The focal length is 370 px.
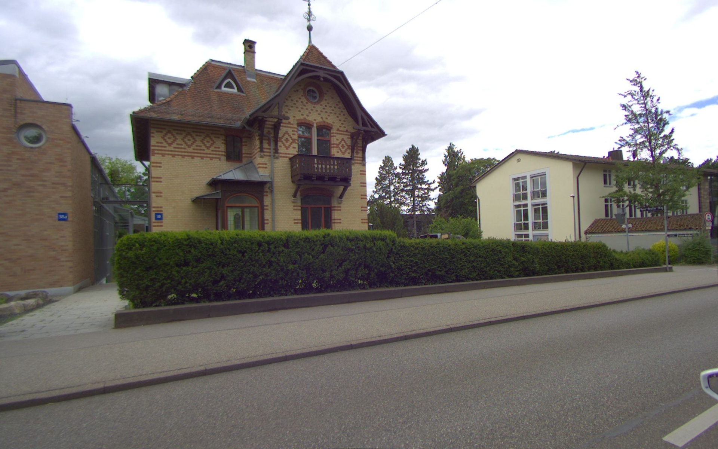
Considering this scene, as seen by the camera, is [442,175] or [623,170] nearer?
[623,170]

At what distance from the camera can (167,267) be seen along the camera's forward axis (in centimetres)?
713

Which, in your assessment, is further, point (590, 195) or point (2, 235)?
point (590, 195)

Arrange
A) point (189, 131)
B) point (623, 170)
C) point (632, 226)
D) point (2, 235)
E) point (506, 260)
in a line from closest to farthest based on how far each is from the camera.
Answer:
1. point (506, 260)
2. point (2, 235)
3. point (189, 131)
4. point (632, 226)
5. point (623, 170)

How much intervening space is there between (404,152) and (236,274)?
6428cm

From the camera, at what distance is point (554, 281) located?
11.4 m

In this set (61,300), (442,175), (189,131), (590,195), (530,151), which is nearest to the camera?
(61,300)

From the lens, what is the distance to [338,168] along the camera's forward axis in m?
17.9

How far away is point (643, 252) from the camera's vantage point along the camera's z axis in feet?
58.3

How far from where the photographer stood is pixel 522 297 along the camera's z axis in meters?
8.87

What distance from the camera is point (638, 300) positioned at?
8717mm

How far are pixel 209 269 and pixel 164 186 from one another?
34.9 feet

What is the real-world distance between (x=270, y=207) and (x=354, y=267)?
8.85m

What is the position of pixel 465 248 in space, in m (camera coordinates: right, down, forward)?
(3.24, 0.63, 11.46)

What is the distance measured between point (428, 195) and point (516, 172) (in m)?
31.3

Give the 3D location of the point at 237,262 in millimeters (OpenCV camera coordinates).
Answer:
(-2636, 715, 7813)

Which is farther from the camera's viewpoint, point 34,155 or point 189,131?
point 189,131

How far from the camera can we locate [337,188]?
62.4 ft

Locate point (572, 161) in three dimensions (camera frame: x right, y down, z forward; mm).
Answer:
(19137, -5745, 33374)

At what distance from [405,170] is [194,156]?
54176 mm

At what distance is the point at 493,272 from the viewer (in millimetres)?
12164

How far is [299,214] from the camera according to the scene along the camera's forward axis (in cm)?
1829

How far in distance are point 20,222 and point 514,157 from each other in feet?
127
